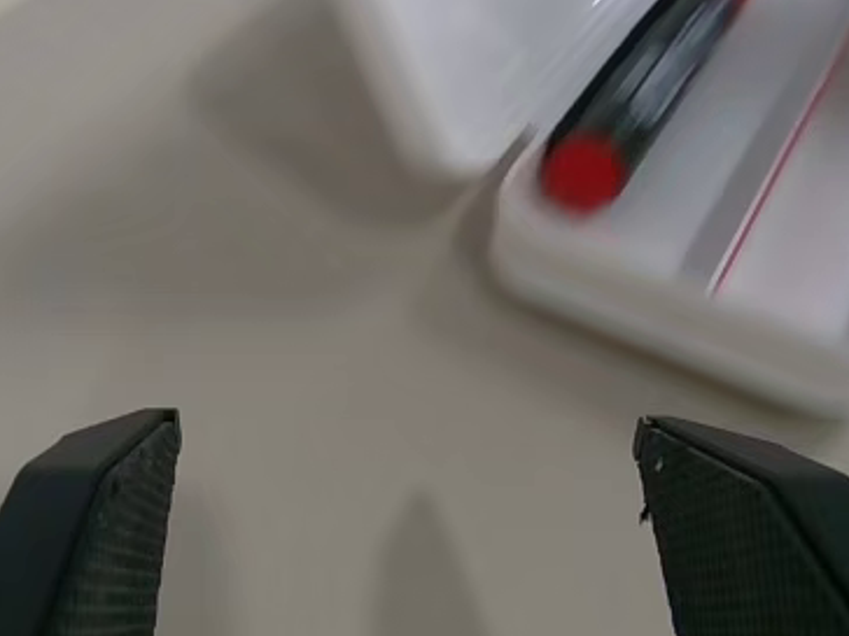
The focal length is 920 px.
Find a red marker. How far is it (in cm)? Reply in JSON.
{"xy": [591, 161], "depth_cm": 18.2}
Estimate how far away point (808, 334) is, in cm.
15.5
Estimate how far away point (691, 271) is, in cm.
17.8
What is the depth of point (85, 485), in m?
0.075
